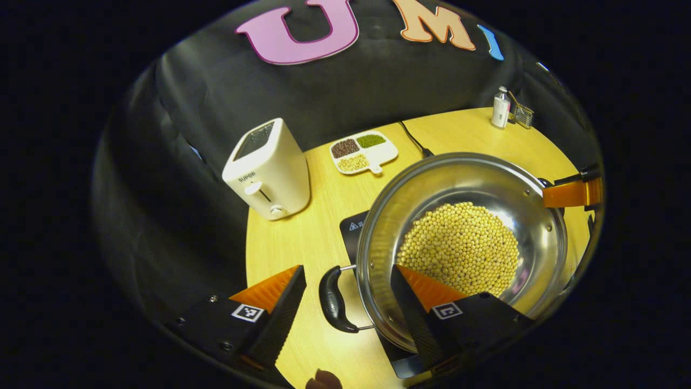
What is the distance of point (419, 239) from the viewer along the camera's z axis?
19.6cm

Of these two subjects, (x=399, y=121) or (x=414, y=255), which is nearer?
(x=414, y=255)

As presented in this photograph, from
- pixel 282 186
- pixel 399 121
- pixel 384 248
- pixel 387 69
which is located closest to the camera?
pixel 384 248

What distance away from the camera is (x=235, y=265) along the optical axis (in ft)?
1.378

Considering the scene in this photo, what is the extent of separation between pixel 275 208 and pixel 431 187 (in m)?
0.266

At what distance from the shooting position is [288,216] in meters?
0.343

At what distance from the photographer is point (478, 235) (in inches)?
6.70

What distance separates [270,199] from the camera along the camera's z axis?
286mm

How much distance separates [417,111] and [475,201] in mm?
402

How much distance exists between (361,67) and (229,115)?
37.1 cm

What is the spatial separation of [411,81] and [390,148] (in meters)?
0.252

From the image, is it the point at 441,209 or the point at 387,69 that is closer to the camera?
the point at 441,209

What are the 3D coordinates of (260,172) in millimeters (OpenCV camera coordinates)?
(-129, -44, 239)

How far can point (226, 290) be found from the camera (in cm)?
33.0

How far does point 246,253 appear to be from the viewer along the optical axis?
0.305 meters

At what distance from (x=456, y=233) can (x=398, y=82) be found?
0.448 metres

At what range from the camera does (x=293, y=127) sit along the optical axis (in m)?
0.424

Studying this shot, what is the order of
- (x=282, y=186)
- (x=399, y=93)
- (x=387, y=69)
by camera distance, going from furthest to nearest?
(x=399, y=93)
(x=387, y=69)
(x=282, y=186)

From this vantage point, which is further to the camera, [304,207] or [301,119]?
[301,119]

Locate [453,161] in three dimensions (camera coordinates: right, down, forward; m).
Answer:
(0.136, -0.051, 0.183)

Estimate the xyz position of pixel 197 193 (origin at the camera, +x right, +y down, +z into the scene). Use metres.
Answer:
(-0.434, -0.015, 0.371)

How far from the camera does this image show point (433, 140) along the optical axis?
15.56 inches

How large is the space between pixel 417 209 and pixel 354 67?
1.328 feet
